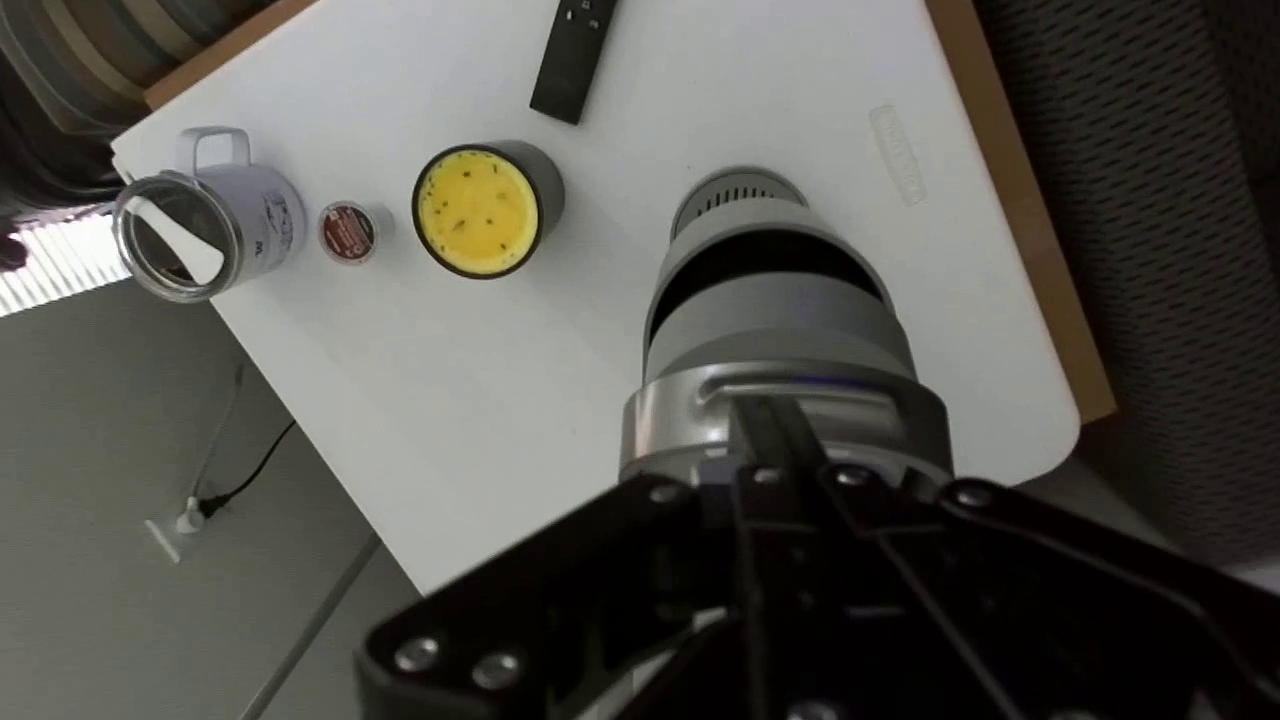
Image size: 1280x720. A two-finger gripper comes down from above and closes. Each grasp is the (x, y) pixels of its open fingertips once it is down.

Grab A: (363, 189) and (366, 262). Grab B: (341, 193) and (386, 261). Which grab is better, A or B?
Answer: B

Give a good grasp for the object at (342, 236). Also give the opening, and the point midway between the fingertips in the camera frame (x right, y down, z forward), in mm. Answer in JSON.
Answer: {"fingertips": [[331, 187], [390, 270]], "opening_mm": 77, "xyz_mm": [-225, -108, 593]}

